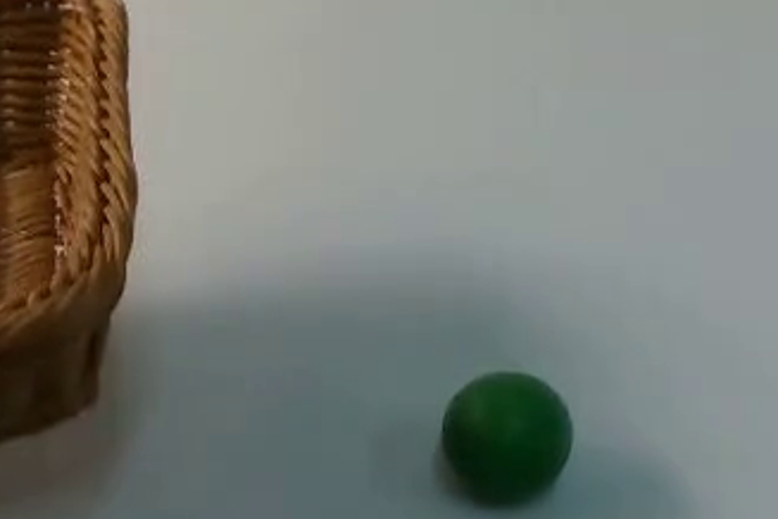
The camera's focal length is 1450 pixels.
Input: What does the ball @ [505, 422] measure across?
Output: about 4.3 cm
